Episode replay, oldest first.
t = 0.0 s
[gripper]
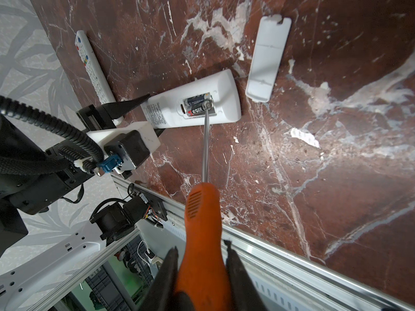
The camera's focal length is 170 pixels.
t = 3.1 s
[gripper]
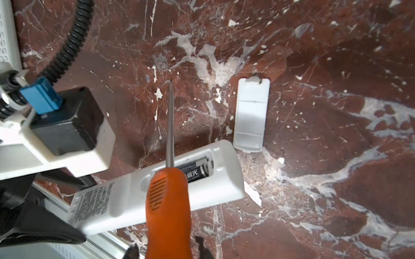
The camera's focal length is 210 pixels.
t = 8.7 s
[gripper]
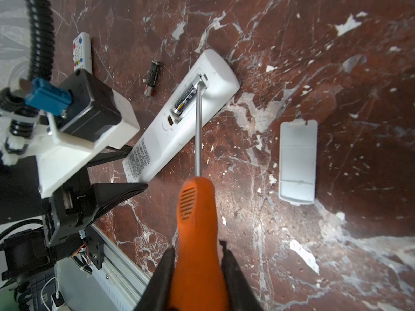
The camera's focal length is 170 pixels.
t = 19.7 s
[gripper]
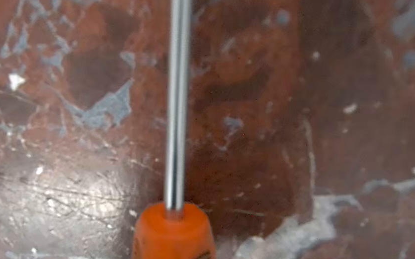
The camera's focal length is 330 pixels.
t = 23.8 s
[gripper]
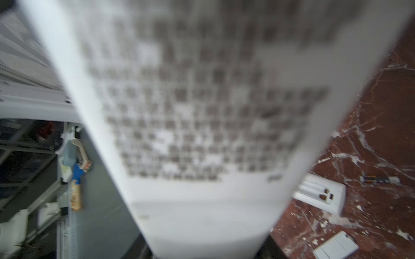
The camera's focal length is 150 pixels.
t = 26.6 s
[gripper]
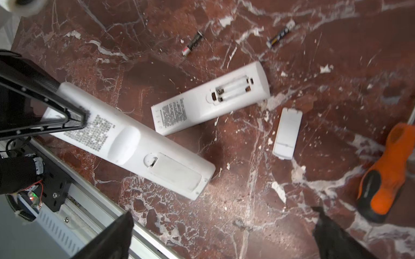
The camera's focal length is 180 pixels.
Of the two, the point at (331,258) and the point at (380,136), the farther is the point at (380,136).
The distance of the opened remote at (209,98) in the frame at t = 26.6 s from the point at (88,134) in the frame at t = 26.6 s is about 6 inches.
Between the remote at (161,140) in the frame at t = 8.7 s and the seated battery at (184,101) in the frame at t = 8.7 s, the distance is 2 inches.
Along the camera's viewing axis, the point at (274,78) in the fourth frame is 3 inches out.
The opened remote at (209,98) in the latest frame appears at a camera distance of 10 inches.
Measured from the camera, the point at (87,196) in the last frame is 15 inches away.
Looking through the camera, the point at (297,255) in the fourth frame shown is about 4 inches away.
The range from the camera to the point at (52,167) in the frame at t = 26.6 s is 16 inches.
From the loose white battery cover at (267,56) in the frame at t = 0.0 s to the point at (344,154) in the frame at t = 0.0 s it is 4 inches.
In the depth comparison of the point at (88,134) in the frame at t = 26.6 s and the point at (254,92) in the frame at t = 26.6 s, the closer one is the point at (88,134) in the frame at t = 26.6 s.
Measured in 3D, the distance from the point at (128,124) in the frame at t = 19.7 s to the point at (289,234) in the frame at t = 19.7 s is 2 inches.
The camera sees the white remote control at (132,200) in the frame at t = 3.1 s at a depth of 7 inches.
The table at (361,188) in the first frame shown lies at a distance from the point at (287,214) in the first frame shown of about 3 inches.
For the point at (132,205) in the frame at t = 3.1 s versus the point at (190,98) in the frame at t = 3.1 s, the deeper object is the point at (190,98) in the frame at t = 3.1 s.
